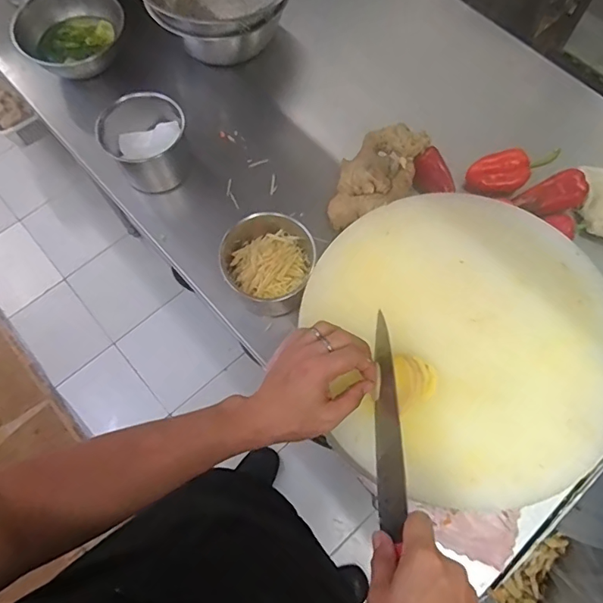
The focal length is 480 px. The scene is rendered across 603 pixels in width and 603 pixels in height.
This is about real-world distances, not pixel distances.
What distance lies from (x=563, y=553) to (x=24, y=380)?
1502 millimetres

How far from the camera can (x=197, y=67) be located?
0.823 m

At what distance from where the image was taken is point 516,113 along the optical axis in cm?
100.8

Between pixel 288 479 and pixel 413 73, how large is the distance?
1064 mm

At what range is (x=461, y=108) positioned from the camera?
40.90 inches

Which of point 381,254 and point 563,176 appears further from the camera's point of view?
point 563,176

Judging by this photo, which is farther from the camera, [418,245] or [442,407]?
[418,245]

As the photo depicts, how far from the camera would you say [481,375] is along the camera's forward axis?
507mm

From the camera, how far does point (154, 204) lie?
29.23 inches

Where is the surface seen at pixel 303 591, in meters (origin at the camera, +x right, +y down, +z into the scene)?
(0.002, 0.230, 0.377)

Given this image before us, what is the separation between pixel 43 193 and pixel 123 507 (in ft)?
5.030

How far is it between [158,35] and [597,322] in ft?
2.465

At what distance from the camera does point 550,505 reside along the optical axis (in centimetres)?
55.8

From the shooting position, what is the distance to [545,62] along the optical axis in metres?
0.968

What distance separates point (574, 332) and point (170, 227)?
58.7cm

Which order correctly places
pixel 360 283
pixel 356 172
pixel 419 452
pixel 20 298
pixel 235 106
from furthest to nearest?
1. pixel 20 298
2. pixel 235 106
3. pixel 356 172
4. pixel 360 283
5. pixel 419 452

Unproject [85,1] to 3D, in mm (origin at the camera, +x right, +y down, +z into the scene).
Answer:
(-358, -498, 802)

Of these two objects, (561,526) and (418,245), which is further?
(561,526)

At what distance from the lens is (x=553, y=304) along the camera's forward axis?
1.740 feet

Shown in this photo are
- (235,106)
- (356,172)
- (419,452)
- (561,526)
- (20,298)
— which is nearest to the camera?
(419,452)

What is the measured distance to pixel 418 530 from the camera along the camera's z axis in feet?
1.260

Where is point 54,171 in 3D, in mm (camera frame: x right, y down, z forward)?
(-844, -443, 1643)

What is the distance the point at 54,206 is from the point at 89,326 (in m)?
0.426
